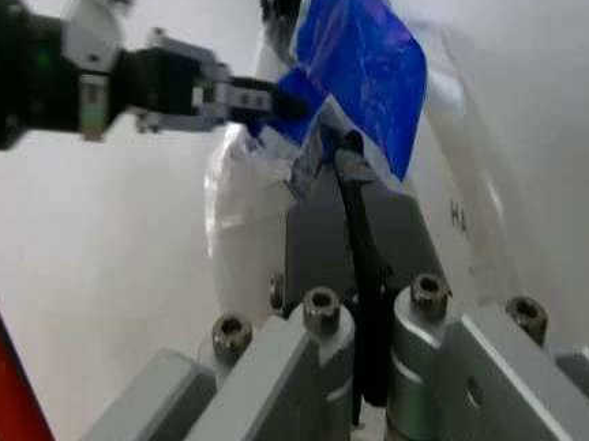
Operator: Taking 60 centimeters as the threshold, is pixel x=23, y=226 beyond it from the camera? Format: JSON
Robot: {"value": true}
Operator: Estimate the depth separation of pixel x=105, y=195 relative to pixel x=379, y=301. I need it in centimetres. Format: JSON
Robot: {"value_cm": 57.8}
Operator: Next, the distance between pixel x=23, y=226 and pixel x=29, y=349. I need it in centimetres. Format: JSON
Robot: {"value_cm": 21.2}
